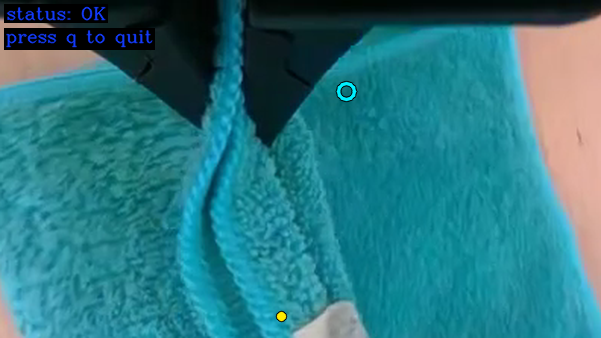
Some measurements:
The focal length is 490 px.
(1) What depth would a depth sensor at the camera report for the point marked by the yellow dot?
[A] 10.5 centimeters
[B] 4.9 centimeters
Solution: A
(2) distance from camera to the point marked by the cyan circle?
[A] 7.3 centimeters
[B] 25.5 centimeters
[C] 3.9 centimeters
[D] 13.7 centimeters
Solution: D
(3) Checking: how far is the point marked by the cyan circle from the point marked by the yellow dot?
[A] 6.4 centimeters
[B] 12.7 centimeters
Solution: A
